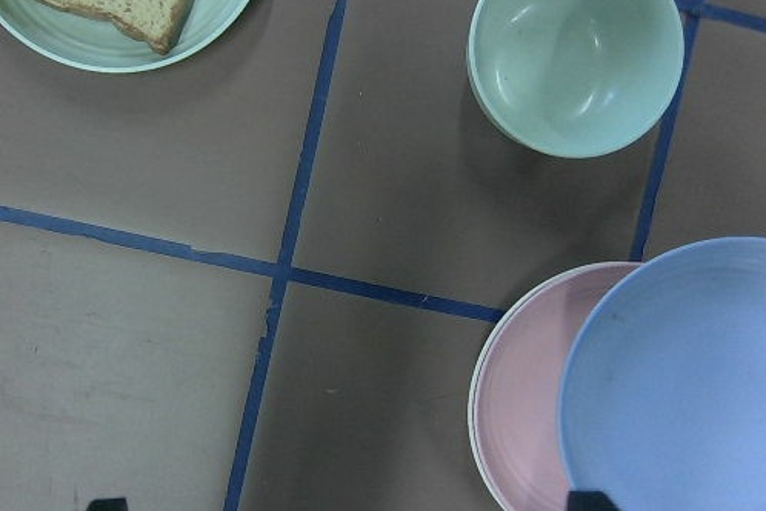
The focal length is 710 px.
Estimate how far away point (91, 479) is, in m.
0.487
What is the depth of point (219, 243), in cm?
48.4
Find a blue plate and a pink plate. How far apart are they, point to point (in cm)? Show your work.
Blue plate: pixel (668, 390), depth ≈ 49.4 cm
Pink plate: pixel (523, 353), depth ≈ 49.0 cm
Offset across the image ≈ 10.5 cm
Depth offset = 49.4 − 49.0 = 0.4 cm
Total distance = √(offset across the image² + depth offset²) = √(10.5² + 0.4²) = 10.5 cm
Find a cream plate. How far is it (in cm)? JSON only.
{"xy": [83, 43], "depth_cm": 46.9}
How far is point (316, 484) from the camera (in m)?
0.494
